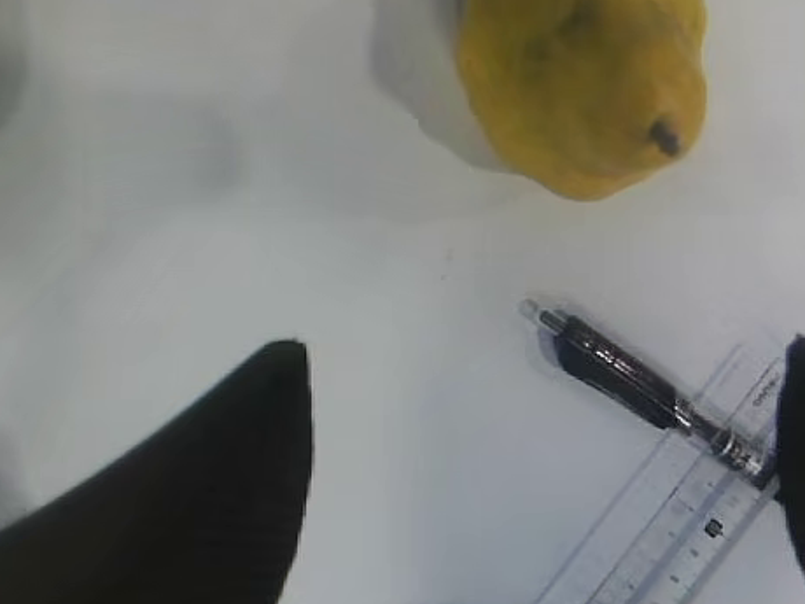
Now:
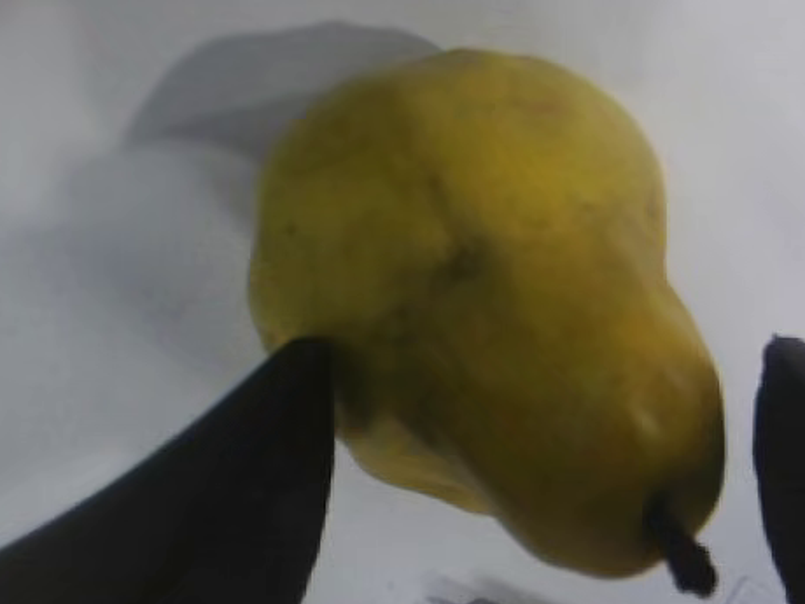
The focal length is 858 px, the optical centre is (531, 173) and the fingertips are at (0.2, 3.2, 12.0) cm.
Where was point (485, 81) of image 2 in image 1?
out of view
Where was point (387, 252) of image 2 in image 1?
[542, 7]
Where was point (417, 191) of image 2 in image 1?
out of view
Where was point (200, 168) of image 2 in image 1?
out of view
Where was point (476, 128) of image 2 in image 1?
out of view
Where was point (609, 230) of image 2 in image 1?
[664, 17]
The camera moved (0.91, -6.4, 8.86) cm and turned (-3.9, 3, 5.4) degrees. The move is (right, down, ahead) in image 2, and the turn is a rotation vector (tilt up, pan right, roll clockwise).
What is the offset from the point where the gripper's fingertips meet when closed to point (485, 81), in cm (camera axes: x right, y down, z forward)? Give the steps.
In image 1: out of view, so can't triangulate
Estimated depth ≈ 12.3 cm
Right of the camera = (x - centre x) * depth / focal length = (485 - 531) * 12.3 / 858 = -0.7 cm
Down from the camera = (y - centre y) * depth / focal length = (81 - 173) * 12.3 / 858 = -1.3 cm
From the fingertips = (right, down, depth) - fingertips = (-0.7, -1.3, 12.3) - (0.2, 3.2, 12.0) = (-0.9, -4.5, 0.3) cm
Between the fingers? no
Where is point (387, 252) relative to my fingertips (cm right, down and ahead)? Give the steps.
In image 1: (542, 7)
Lens distortion: small
Corrected for the turn = (542, 7) rotated by (3.9, -3, -5.4) degrees = (478, -53)
Parallax in y = -53 - 252 = -305 px
Pixels from centre = -53 - 173 = -226 px
Depth = (focal length * move down - pixels from centre * move ahead) / parallax = (858 * (-6.4) - (-226) * 8.86) / (-305) = (-5491.2 - (-2002.36)) / (-305) = -3488.84 / (-305) = 11.4 cm
Right of the camera = (x - centre x) * depth / focal length = (387 - 531) * 11.4 / 858 = -1.9 cm
Down from the camera = (y - centre y) * depth / focal length = (252 - 173) * 11.4 / 858 = 1.0 cm
From the fingertips = (right, down, depth) - fingertips = (-1.9, 1.0, 11.4) - (0.2, 3.2, 12.0) = (-2.1, -2.2, -0.6) cm
Between the fingers? no
